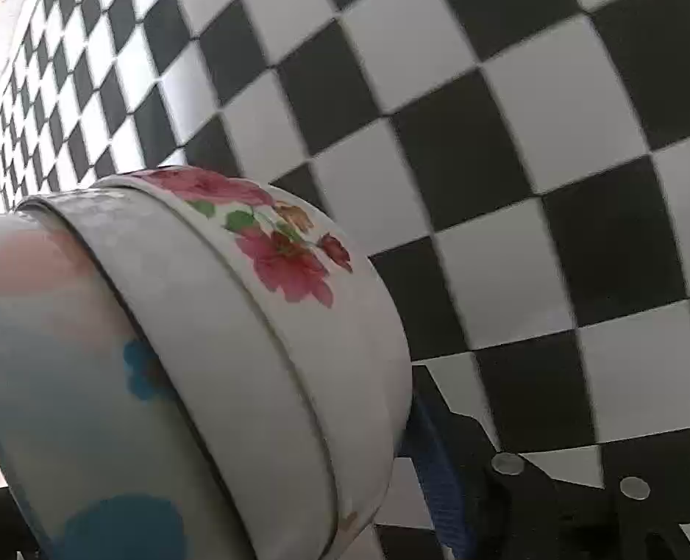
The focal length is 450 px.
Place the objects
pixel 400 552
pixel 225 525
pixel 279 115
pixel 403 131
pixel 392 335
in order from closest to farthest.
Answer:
pixel 225 525 < pixel 392 335 < pixel 403 131 < pixel 279 115 < pixel 400 552

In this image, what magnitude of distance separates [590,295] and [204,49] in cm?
16.3

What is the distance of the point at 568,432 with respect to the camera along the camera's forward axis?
115mm

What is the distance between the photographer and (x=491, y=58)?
10.0 cm

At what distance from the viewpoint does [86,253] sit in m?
0.07

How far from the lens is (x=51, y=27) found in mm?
249

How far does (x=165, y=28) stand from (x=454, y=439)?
0.647 feet

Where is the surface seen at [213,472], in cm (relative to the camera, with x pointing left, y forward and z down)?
(2.0, 6.4, 3.0)

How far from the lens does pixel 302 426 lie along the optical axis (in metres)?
0.07

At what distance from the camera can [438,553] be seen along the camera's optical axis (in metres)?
0.16

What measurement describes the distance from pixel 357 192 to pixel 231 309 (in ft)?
0.24

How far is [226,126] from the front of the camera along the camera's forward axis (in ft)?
0.53

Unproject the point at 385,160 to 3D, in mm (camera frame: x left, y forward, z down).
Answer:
(-12, 127, -34)

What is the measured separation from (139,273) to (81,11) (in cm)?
26.3

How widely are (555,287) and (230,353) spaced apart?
0.08 metres

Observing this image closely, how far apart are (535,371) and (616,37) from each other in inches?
3.51

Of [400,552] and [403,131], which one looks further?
[400,552]

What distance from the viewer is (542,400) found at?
11.7 cm

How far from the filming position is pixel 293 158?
5.80 inches

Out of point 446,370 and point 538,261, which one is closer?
point 538,261

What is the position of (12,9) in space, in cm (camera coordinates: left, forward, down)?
(30.3, 27.6, -25.0)

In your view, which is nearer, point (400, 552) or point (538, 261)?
point (538, 261)

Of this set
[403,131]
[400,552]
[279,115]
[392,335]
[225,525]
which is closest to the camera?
[225,525]
